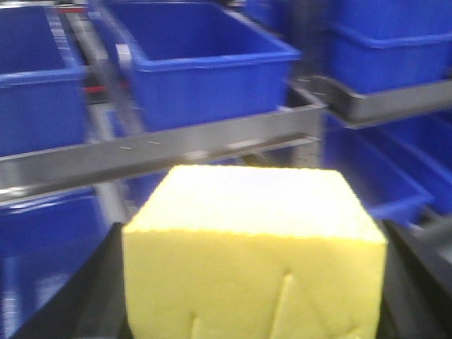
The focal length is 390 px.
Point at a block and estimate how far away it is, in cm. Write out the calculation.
Location: (242, 255)
Endpoints: (124, 254), (385, 254)
Span in the image = 385 - 124 = 261 px
Real span ≈ 5.2 cm
Distance = focal length · real span / span in the image = 390 · 5.2 / 261 = 7.8 cm
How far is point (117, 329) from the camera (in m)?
0.076
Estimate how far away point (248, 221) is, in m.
0.079
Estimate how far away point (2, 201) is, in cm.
71.7
